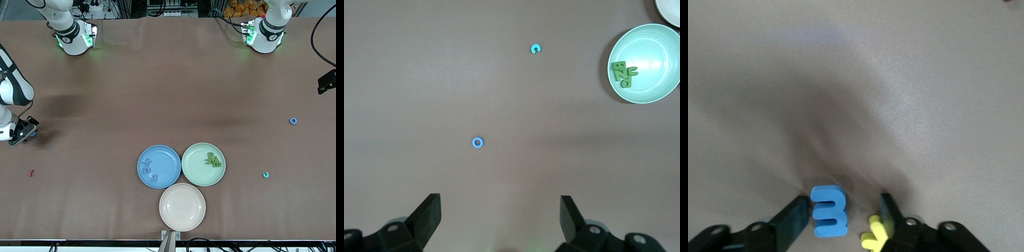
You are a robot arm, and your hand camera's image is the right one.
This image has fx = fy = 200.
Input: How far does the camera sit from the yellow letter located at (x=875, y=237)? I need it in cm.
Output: 14.9 centimetres or so.
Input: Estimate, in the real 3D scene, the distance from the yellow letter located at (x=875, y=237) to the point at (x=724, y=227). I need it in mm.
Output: Best guess: 97 millimetres.
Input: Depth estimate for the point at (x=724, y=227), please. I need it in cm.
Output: That's 10.6 centimetres.
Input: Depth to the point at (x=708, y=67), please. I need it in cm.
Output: Maybe 12.8 centimetres.
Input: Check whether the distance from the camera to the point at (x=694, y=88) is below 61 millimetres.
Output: No
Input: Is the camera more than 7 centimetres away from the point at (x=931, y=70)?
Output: Yes
